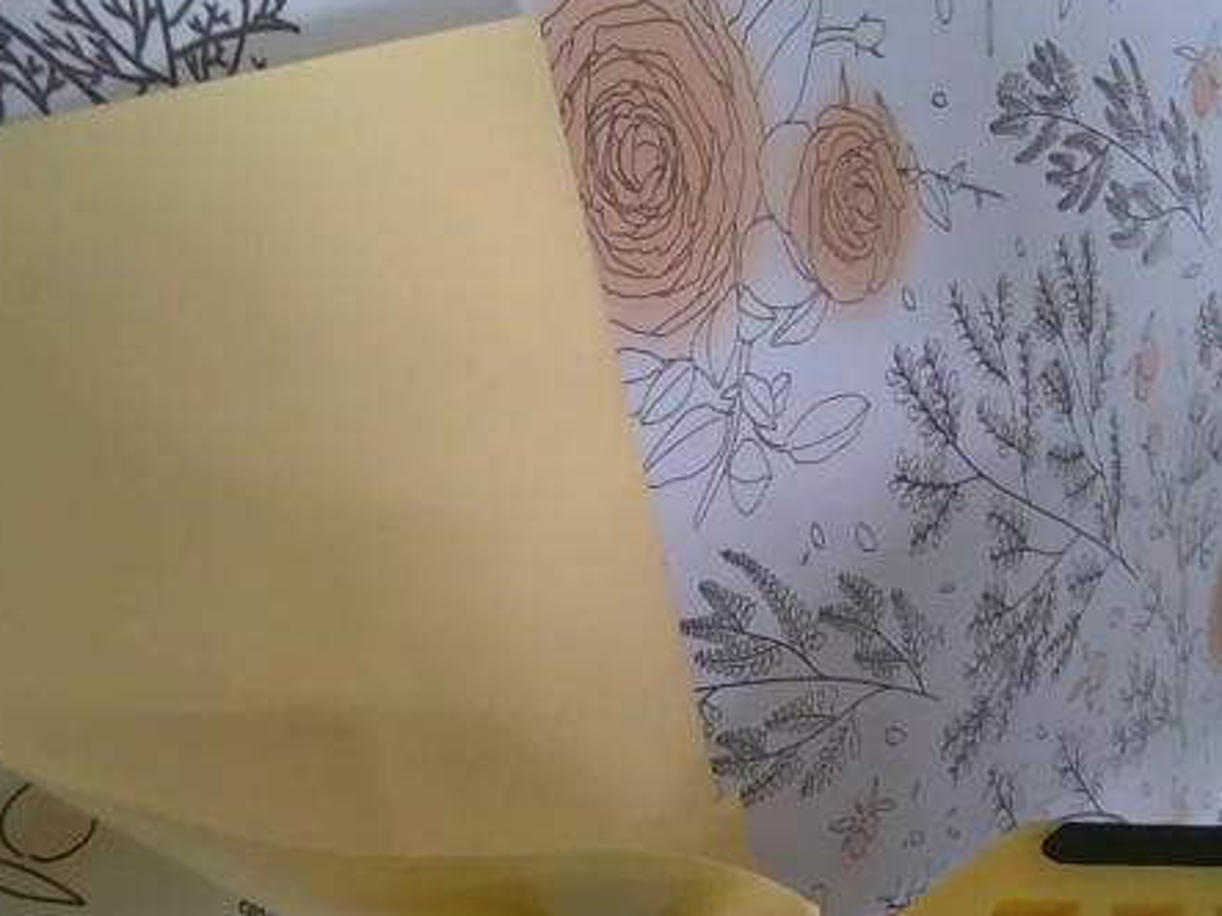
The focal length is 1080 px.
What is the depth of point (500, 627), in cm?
11.4
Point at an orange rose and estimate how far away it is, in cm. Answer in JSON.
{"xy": [848, 202], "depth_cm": 14.9}
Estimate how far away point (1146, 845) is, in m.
0.124
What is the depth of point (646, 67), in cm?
11.9
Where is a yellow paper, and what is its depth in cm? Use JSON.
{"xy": [175, 442], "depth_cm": 8.7}
